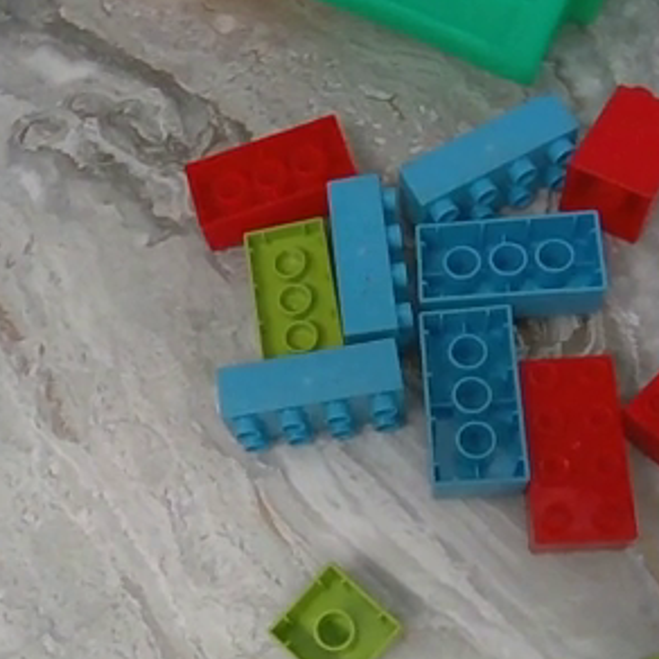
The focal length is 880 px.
I'd like the real length of the small blue studded plastic brick at (540, 265), please. A rough figure will do. Spell it out.
sixty-five millimetres
Estimate the distance between the camera and the small blue studded plastic brick at (540, 265). A rough figure will do. Spell it out.
three hundred nine millimetres
Would the small blue studded plastic brick at (540, 265) go between two walls 20 millimetres apart? (yes/no)
no
